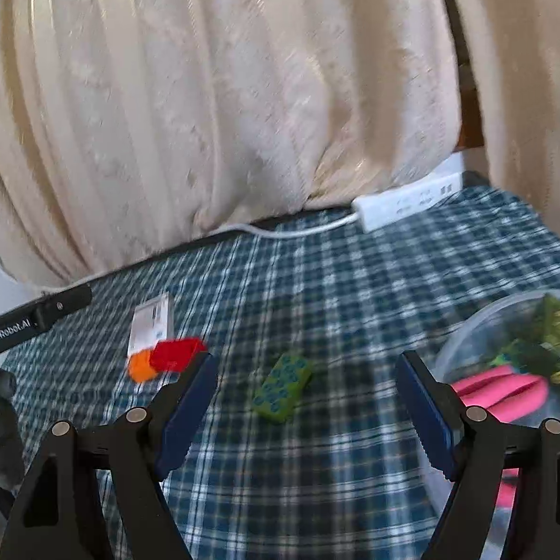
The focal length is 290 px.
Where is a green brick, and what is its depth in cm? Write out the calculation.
Position in the image: (283, 386)
Endpoints: (265, 377), (301, 397)
Size in pixels = √((301 - 265)² + (397 - 377)²) = 41 px
Real size ≈ 3.5 cm
Depth = focal length × real size / size in pixels = 290 × 3.5 / 41 = 24.8 cm
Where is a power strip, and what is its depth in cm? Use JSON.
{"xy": [406, 204], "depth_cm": 40.2}
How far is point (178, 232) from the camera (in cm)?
53.8
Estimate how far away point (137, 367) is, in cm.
28.4
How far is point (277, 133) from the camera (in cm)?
36.5
